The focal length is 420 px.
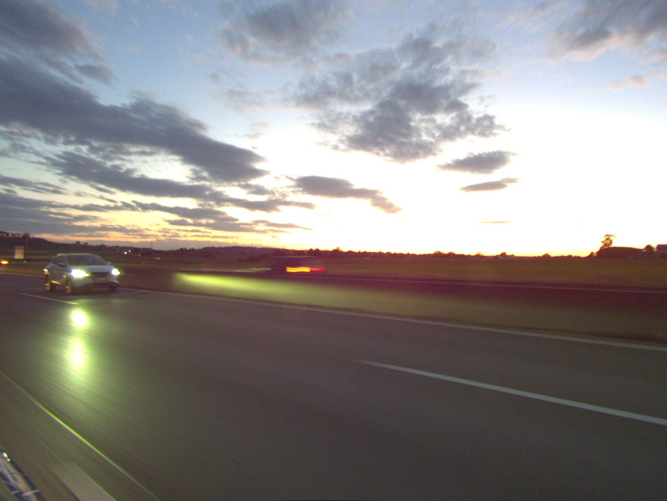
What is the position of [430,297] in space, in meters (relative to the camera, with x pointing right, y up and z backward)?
(2.26, -1.08, -9.79)

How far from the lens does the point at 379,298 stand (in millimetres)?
10695

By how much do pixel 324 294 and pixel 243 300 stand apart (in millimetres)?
3432

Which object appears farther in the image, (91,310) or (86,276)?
(86,276)

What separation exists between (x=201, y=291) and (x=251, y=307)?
475 cm

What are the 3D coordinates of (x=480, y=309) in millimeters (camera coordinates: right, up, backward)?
(3162, -1241, -8998)

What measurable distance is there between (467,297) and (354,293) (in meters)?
3.12

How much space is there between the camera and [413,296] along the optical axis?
1007cm

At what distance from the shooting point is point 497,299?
8800 mm

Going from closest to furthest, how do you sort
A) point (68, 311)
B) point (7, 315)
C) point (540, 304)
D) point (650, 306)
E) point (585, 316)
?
point (650, 306) → point (585, 316) → point (540, 304) → point (7, 315) → point (68, 311)

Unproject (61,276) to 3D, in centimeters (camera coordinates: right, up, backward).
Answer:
(-1196, -111, -1808)

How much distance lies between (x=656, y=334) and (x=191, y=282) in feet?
47.8

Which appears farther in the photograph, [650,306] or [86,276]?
[86,276]

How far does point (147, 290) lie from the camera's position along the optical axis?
18656 mm

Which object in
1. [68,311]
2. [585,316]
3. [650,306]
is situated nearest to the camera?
[650,306]

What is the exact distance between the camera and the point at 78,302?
13.7m

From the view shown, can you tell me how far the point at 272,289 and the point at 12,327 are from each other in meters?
6.75

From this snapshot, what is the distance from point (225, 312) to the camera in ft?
36.2

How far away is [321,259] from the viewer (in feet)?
98.7

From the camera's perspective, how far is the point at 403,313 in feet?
33.2

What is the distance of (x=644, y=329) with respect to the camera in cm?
712

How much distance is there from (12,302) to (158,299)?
508cm

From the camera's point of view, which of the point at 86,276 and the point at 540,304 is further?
the point at 86,276
